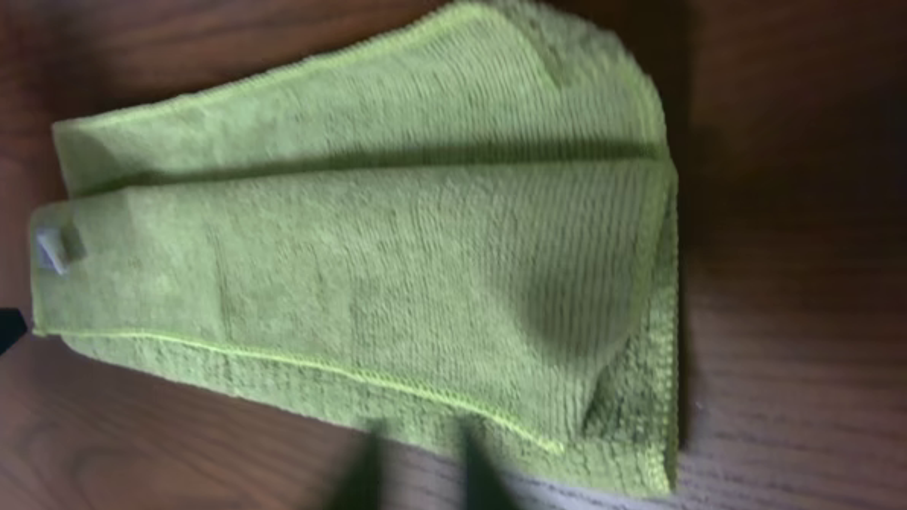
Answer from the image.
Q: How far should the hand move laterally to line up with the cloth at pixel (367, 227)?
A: 1.5 centimetres to the left
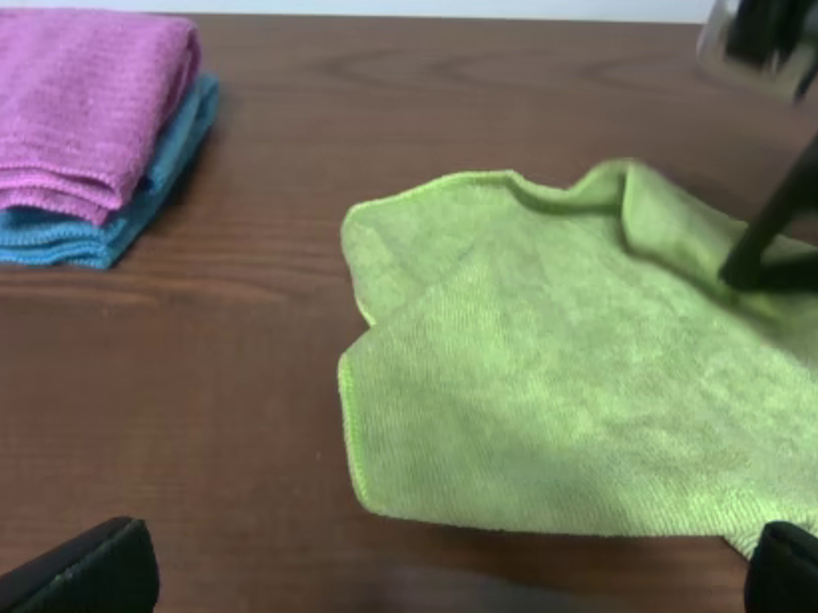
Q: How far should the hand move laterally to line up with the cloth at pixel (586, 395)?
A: 6.0 centimetres to the right
